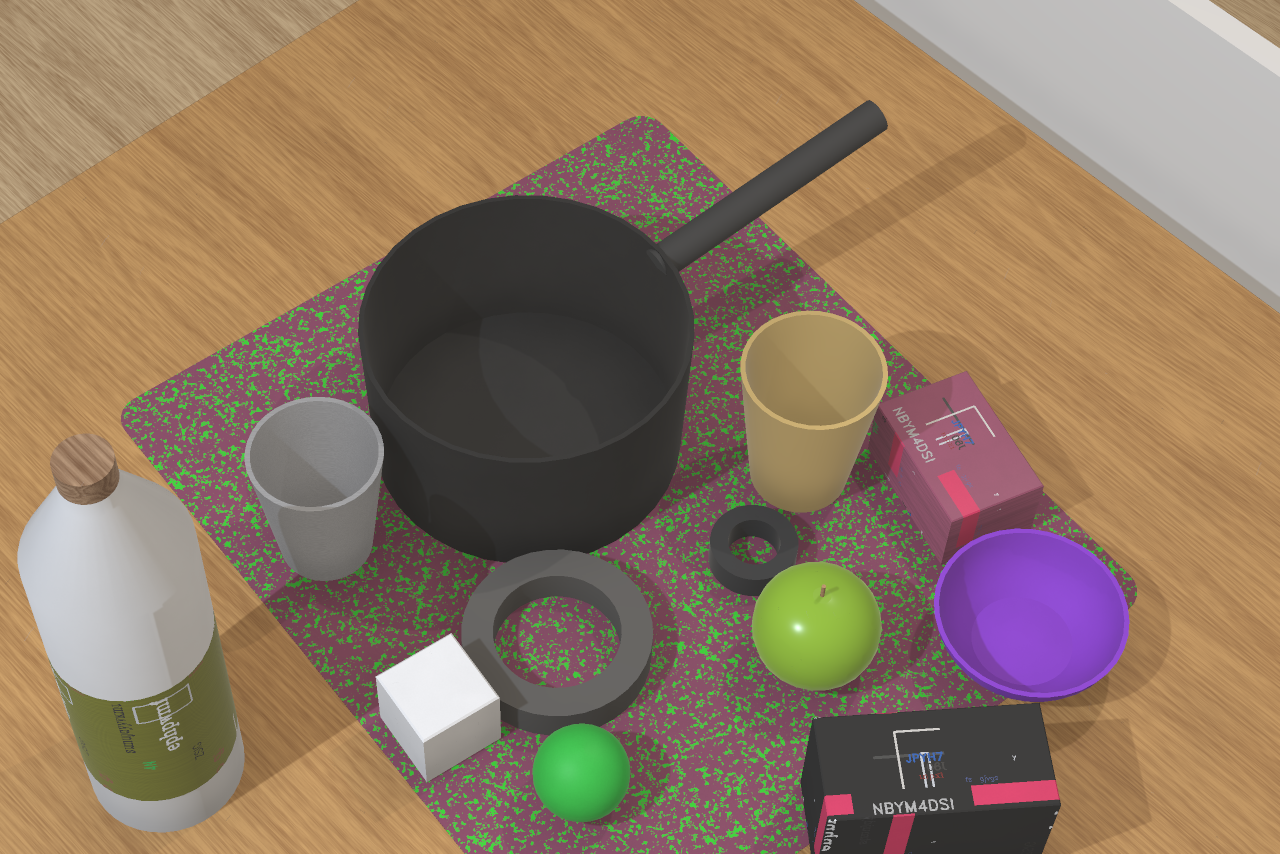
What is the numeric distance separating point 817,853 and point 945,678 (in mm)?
154

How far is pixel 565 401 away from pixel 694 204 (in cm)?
19.0

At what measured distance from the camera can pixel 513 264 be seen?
5.037 feet

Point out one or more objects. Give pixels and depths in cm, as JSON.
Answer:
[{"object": "box", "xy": [953, 464], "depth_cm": 146.2}]

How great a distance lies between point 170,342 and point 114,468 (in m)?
0.435

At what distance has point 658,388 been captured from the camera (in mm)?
1543

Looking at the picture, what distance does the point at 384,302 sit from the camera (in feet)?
4.839

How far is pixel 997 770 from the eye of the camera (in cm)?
131.1

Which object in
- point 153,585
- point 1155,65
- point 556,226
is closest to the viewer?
point 153,585

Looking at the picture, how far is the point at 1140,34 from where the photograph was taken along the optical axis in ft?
5.263

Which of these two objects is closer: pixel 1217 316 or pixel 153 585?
pixel 153 585

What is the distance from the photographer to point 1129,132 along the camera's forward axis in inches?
65.75

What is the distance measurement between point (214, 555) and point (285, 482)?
65 millimetres

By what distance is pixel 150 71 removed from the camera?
259.8 cm

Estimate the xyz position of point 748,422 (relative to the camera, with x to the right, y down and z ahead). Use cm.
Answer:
(6.5, -0.3, 144.7)

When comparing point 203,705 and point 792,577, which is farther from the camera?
point 792,577

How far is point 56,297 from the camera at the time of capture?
1576mm

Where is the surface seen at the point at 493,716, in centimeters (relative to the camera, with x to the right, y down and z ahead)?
(-8.4, 16.5, 137.3)
